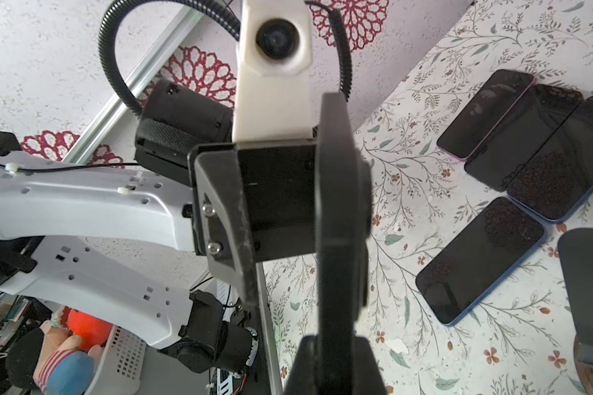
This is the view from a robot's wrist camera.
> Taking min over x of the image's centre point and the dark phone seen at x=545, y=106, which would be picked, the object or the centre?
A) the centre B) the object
A
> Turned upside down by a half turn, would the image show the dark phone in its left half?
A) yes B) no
A
